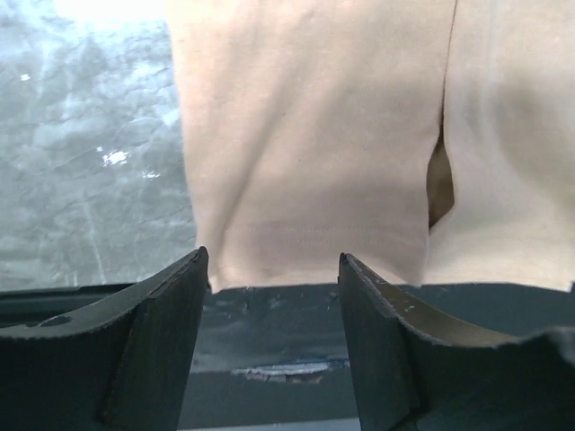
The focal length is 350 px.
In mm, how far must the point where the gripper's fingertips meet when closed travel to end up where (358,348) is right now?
55

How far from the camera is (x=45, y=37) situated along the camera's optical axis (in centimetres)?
15.8

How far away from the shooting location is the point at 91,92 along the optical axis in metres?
0.167

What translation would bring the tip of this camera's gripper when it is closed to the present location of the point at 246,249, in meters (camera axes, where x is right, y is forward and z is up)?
(-0.017, 0.052, 0.000)

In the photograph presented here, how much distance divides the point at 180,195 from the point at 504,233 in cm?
18.4

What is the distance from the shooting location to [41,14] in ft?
0.507

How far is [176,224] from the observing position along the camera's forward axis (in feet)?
0.641

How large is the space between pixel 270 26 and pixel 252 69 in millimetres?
20

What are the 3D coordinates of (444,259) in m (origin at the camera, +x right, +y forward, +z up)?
(0.092, 0.204, -0.024)

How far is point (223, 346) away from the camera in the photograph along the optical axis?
0.226 m

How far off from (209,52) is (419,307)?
141mm

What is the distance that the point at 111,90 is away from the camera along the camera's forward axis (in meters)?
0.167

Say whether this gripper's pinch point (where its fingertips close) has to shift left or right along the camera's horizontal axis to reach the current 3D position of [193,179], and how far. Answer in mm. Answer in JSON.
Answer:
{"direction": "left", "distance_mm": 43}

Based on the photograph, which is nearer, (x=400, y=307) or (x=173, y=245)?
(x=400, y=307)

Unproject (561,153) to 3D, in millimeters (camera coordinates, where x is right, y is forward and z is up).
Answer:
(144, 182, 33)

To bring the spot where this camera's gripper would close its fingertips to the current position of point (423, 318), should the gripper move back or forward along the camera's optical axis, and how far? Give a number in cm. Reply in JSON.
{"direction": "back", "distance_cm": 6.9}

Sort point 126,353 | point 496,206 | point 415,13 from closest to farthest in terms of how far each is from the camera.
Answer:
point 126,353
point 415,13
point 496,206

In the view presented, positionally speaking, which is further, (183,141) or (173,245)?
(173,245)

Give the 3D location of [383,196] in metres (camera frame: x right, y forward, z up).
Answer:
(0.052, 0.190, 0.012)

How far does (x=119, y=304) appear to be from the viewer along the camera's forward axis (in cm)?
8.7

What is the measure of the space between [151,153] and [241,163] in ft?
0.152

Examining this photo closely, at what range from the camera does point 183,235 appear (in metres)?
0.199

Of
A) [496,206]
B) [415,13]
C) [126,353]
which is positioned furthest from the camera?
[496,206]

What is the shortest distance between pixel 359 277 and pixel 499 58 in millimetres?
132

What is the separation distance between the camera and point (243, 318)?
0.718 feet

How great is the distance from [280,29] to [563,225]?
0.189 metres

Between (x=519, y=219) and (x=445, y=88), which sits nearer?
(x=445, y=88)
